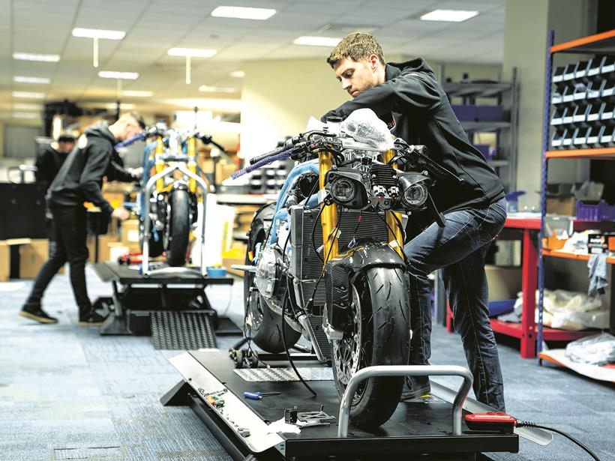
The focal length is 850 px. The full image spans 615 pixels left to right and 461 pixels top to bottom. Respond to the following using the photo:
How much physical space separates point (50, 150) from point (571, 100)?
716 centimetres

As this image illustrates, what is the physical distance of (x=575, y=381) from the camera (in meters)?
4.58

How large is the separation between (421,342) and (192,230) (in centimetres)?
321

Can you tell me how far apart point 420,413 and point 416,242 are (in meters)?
0.58

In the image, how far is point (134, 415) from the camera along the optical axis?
3584 mm

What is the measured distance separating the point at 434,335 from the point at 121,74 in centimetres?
1151

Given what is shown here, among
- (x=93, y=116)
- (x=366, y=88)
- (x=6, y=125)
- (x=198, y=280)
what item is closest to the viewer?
(x=366, y=88)

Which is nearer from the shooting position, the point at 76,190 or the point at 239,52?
the point at 76,190

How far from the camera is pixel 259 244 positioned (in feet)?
12.5

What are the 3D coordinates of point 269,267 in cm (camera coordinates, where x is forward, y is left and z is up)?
(316, 14, -14)

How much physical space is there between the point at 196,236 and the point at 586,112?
2949 millimetres

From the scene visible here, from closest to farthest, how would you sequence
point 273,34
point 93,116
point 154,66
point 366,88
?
point 366,88 → point 273,34 → point 154,66 → point 93,116

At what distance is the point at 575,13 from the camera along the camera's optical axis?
291 inches

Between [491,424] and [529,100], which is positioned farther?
[529,100]

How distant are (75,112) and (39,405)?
18.3 metres

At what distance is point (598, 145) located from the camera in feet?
15.6

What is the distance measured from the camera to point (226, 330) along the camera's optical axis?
5855 millimetres

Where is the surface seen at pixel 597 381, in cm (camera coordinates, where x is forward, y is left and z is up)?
(461, -158, -83)

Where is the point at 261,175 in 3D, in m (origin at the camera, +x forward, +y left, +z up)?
(11.78, 0.64, 0.77)

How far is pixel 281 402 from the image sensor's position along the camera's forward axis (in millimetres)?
2848

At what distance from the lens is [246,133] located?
14117 mm

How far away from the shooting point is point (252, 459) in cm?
259

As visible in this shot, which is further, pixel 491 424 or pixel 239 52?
pixel 239 52
